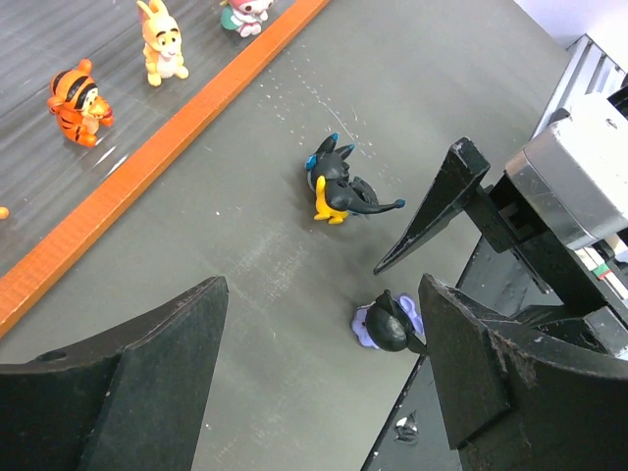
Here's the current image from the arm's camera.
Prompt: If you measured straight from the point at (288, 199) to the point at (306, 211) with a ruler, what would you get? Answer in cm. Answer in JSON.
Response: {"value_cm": 1.7}

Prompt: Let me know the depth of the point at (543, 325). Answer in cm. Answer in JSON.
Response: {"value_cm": 19.0}

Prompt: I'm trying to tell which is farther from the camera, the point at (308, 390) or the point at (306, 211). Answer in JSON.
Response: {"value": "point at (306, 211)"}

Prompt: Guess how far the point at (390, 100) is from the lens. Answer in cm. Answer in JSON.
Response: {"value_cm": 39.1}

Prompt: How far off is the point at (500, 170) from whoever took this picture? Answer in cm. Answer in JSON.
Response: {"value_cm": 41.8}

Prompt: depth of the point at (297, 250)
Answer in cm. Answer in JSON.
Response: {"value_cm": 29.7}

